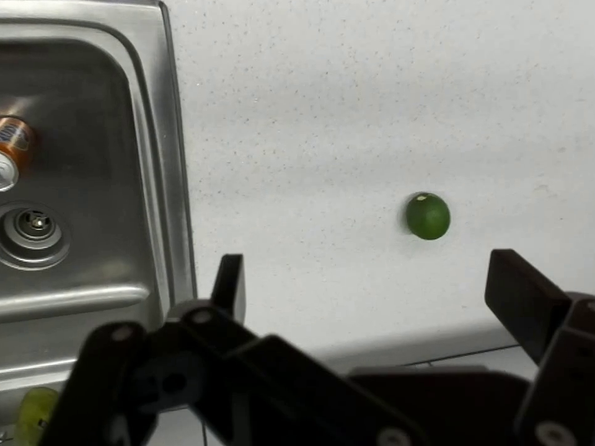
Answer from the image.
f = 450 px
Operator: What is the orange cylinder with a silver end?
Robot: A drink can
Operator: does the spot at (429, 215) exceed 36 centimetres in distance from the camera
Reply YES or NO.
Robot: YES
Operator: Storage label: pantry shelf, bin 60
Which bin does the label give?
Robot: The label gives bin 60.
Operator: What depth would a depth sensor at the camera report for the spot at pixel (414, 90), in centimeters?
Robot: Maybe 55.1 centimetres.
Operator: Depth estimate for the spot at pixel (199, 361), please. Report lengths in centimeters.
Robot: Maybe 10.7 centimetres.
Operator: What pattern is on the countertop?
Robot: The pale countertop has small scattered speckles.
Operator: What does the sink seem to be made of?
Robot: Stainless steel
